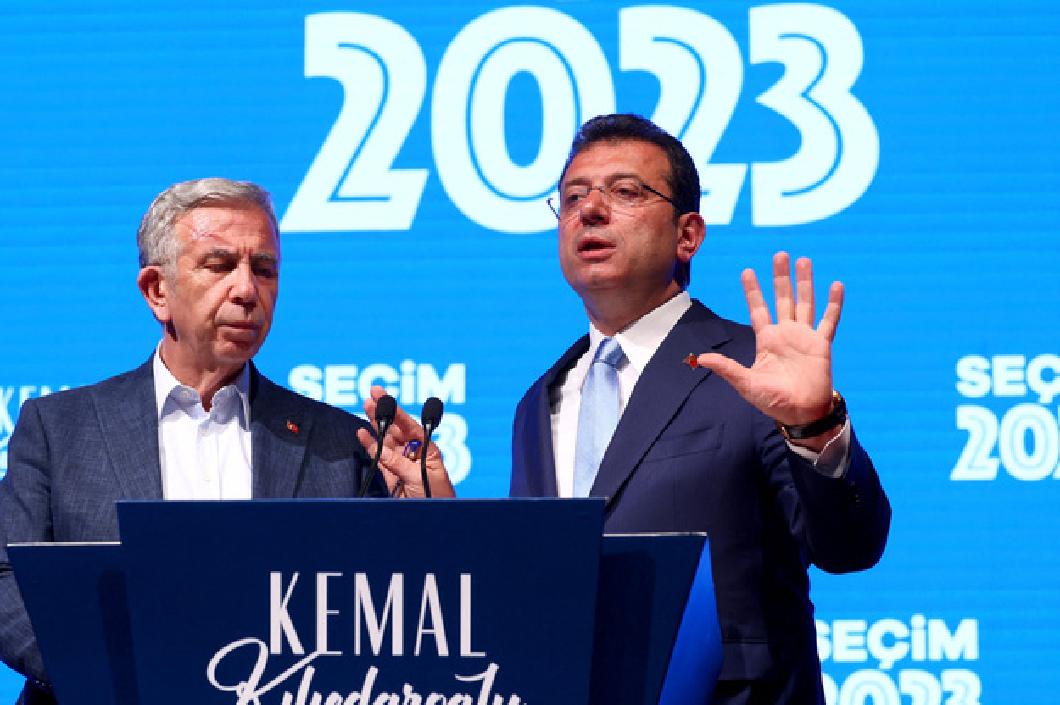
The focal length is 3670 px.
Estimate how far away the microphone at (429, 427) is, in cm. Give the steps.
Edges: (437, 397), (424, 494)
Physical size across the line of sight ~ 11.2 cm
Apparent size = sqrt((437 - 424)**2 + (494 - 397)**2) = 98 px
Depth = focal length * physical size / apparent size = 3670 * 11.2 / 98 = 419.4 cm
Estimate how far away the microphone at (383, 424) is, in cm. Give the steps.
Edges: (387, 394), (365, 496)
Physical size across the line of sight ~ 12.1 cm
Apparent size = sqrt((387 - 365)**2 + (496 - 394)**2) = 104 px
Depth = focal length * physical size / apparent size = 3670 * 12.1 / 104 = 427.0 cm
